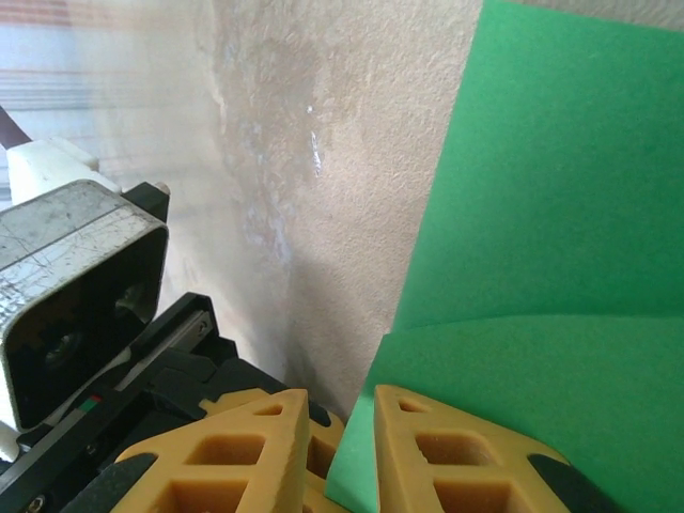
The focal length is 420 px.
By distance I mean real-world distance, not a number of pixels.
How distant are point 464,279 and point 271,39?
0.093 metres

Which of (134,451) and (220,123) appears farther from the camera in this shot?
(220,123)

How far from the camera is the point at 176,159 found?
242 millimetres

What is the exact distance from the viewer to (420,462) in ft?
0.203

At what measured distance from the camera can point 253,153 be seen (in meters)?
0.152

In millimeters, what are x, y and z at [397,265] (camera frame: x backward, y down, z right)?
(-99, 3, 14)

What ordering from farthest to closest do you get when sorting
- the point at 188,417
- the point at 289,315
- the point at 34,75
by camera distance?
the point at 34,75 > the point at 289,315 > the point at 188,417

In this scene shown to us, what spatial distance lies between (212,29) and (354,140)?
0.096 meters

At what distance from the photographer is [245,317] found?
201 mm

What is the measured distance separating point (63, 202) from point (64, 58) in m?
0.607

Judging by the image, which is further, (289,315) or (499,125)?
(289,315)

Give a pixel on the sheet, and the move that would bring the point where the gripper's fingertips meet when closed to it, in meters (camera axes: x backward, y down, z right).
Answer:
(556, 213), offset (0.034, -0.040, 0.031)

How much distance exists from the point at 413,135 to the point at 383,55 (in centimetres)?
1.8

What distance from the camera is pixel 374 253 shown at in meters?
0.105

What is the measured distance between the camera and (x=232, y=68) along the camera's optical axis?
0.151 metres

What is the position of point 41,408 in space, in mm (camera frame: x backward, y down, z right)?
(-91, 34, -65)

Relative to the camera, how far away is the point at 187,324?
0.160m

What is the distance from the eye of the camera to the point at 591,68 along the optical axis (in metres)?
0.050
